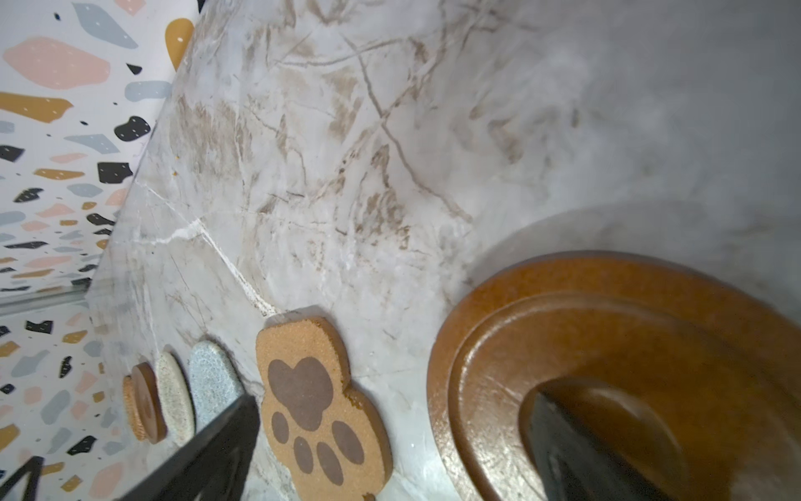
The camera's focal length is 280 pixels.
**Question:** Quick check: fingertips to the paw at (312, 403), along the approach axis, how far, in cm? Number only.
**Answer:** 5.1

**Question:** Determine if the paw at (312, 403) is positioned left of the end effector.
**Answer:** Yep.

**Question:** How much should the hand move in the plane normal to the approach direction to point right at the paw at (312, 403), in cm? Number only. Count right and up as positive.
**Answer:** (-4.8, -6.7)

